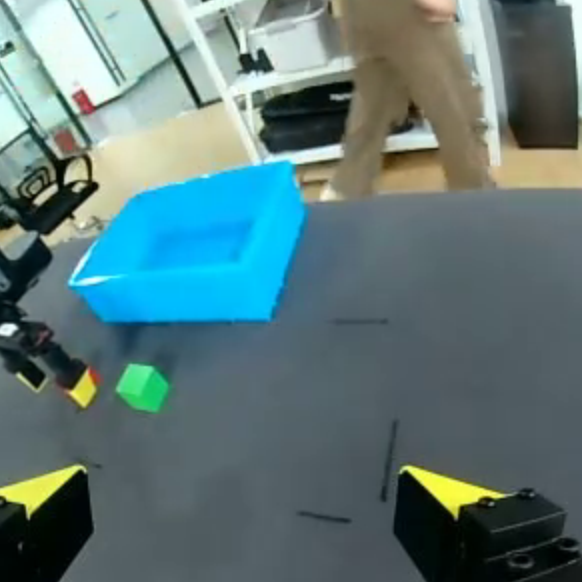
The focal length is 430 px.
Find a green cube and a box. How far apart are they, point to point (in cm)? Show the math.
Green cube: at (143, 387), depth: about 35.3 cm
Box: at (195, 249), depth: about 51.0 cm
Offset in the image plane: about 14.9 cm
Depth offset = 51.0 - 35.3 = 15.7 cm
Straight-line distance = sqrt(offset in the image plane^2 + depth offset^2) = sqrt(14.9^2 + 15.7^2) = 21.6 cm
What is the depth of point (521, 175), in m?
1.395
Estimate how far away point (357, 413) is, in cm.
29.4
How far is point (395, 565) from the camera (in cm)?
21.4
